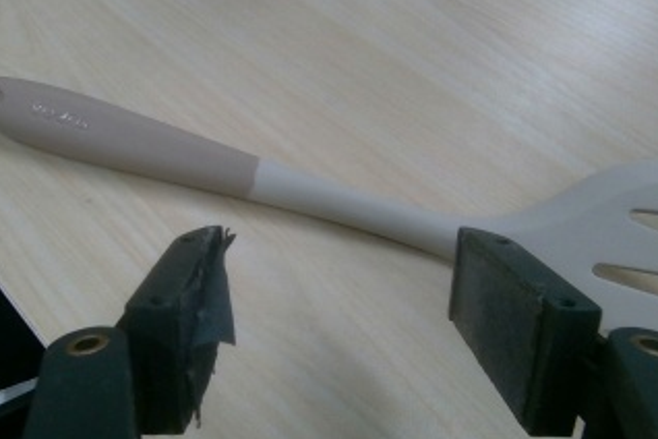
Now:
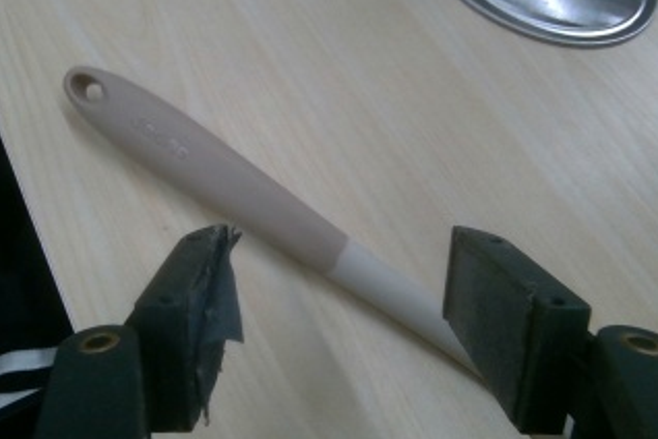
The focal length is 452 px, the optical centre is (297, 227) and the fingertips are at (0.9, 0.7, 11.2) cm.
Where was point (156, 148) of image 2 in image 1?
[59, 126]
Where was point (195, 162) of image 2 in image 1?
[100, 130]
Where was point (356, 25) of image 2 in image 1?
[229, 3]
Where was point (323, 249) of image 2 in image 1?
[240, 174]
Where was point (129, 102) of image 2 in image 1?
[24, 94]
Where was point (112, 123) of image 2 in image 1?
[12, 116]
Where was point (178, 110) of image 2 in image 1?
[72, 91]
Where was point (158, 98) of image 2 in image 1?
[53, 89]
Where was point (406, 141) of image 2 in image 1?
[299, 81]
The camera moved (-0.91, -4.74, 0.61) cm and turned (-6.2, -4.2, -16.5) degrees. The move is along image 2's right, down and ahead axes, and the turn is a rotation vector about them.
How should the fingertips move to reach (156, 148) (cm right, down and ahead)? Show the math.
Match in image 1: (59, 126)
Lens distortion: small
Corrected for the turn = (59, 126) rotated by (6.2, 4.2, 16.5) degrees = (136, 18)
Disparity in y = 18 - 148 = -130 px
Pixels from centre = 18 - 227 = -209 px
Depth = (focal length * move down - pixels from centre * move ahead) / disparity = (452 * (-4.74) - (-209) * 0.61) / (-130) = (-2142.48 - (-127.49)) / (-130) = -2014.99 / (-130) = 15.5 cm
Right of the camera = (x - centre x) * depth / focal length = (156 - 297) * 15.5 / 452 = -4.8 cm
Down from the camera = (y - centre y) * depth / focal length = (148 - 227) * 15.5 / 452 = -2.7 cm
Offset = (right, down, depth) - fingertips = (-4.8, -2.7, 15.5) - (0.9, 0.7, 11.2) = (-5.7, -3.4, 4.3) cm
Between the fingers? no
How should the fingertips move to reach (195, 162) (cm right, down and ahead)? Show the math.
Match in image 1: (100, 130)
Lens distortion: small
Corrected for the turn = (100, 130) rotated by (6.2, 4.2, 16.5) degrees = (174, 33)
Disparity in y = 33 - 162 = -129 px
Pixels from centre = 33 - 227 = -194 px
Depth = (focal length * move down - pixels from centre * move ahead) / disparity = (452 * (-4.74) - (-194) * 0.61) / (-129) = (-2142.48 - (-118.34)) / (-129) = -2024.14 / (-129) = 15.7 cm
Right of the camera = (x - centre x) * depth / focal length = (195 - 297) * 15.7 / 452 = -3.5 cm
Down from the camera = (y - centre y) * depth / focal length = (162 - 227) * 15.7 / 452 = -2.3 cm
Offset = (right, down, depth) - fingertips = (-3.5, -2.3, 15.7) - (0.9, 0.7, 11.2) = (-4.4, -3.0, 4.5) cm
Between the fingers? no
